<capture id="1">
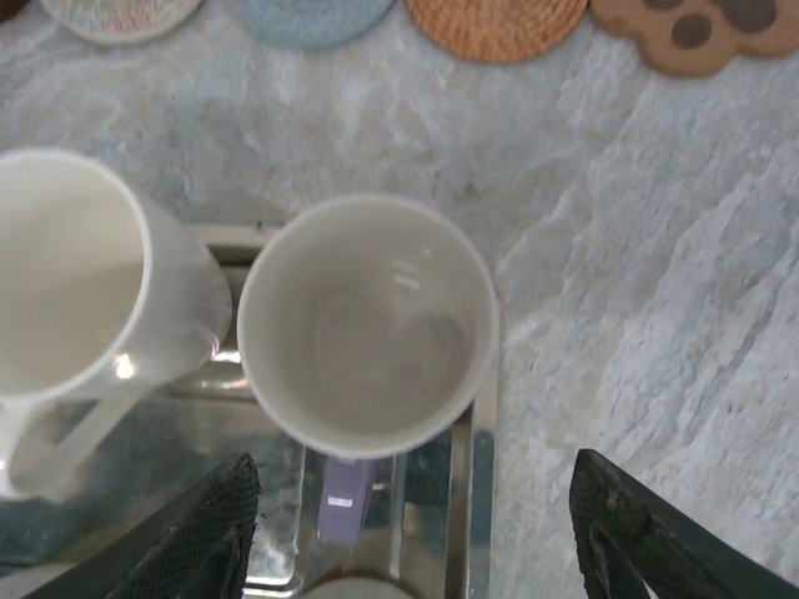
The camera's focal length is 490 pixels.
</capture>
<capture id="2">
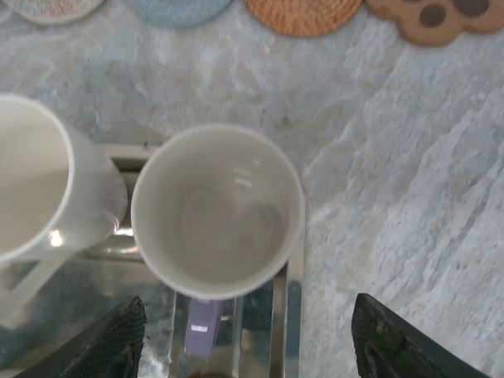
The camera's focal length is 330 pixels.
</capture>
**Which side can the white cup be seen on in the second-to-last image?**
left

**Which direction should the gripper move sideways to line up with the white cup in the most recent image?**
left

